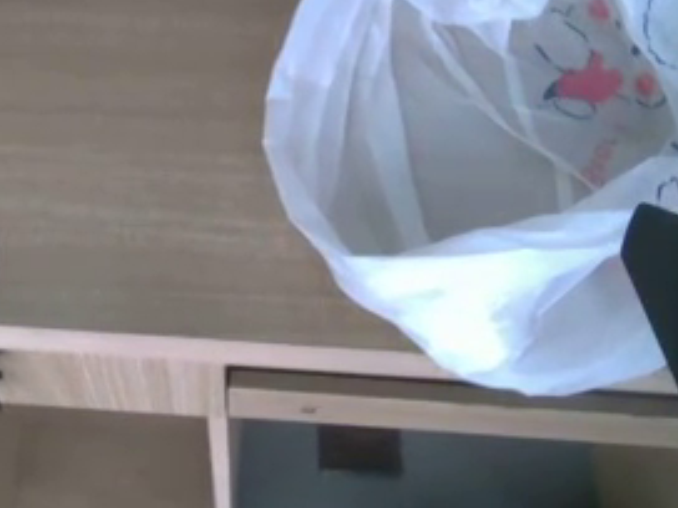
Q1. Find out if the point at (x=18, y=28) is farther than 230 mm from the camera
(Y/N)
A1. Y

Q2. The point at (x=163, y=217) is how far from the camera? In millimeters, please. Just the number.
A2. 475

Q3. How far would I have to move to get from the point at (x=163, y=217) to the point at (x=130, y=382) in a straight line? In millimeters, please. Just the number.
A3. 114

Q4. Tell me the distance between the camera and the point at (x=552, y=135). In millimeters, please. Just the number.
A4. 544

Q5. The point at (x=310, y=382) is how far from the camera? In millimeters, please. Just the number.
A5. 524

Q6. camera to the point at (x=130, y=382) distance pls
In millimeters, please. Just the number.
A6. 514

Q7. What is the distance between the camera and the point at (x=230, y=68)? In millimeters, please. Just the number.
A7. 552

